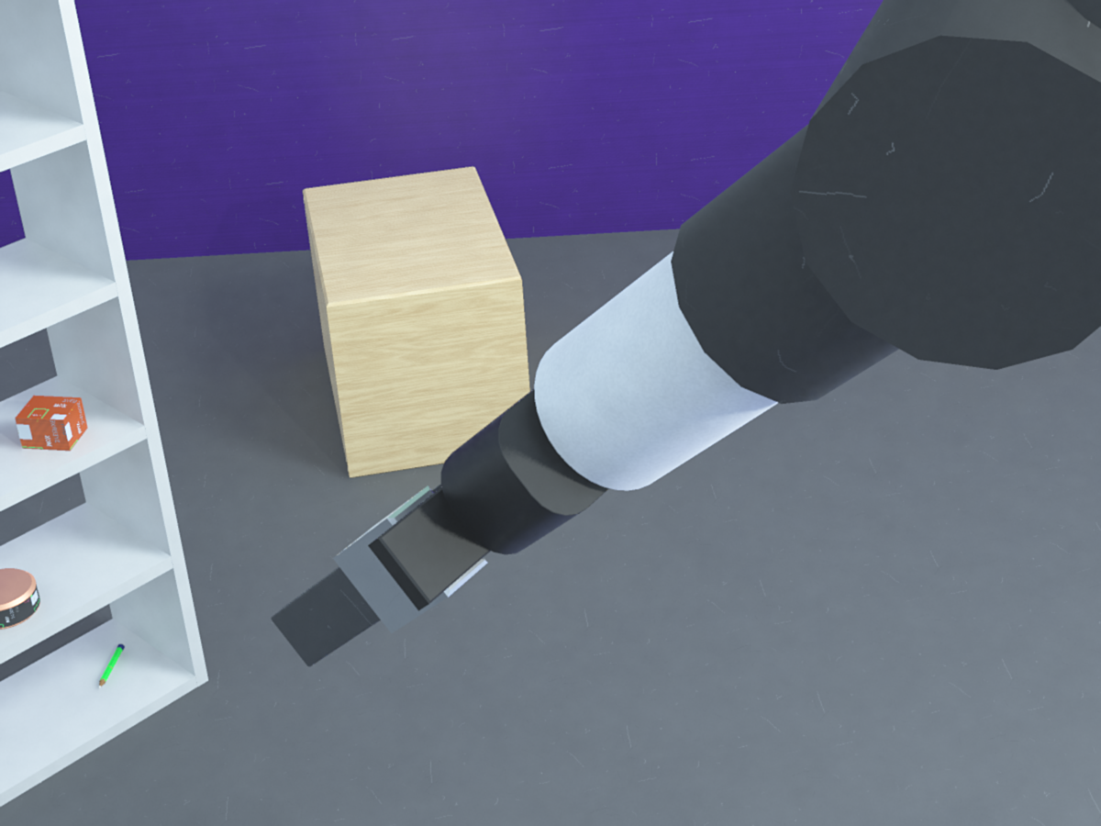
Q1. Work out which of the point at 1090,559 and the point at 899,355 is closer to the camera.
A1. It looks like the point at 1090,559 is nearer.

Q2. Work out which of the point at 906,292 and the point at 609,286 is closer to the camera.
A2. It looks like the point at 906,292 is nearer.

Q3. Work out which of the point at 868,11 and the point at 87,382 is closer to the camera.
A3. It looks like the point at 87,382 is nearer.

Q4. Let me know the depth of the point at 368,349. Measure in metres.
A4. The camera is 2.69 m from the point at 368,349.

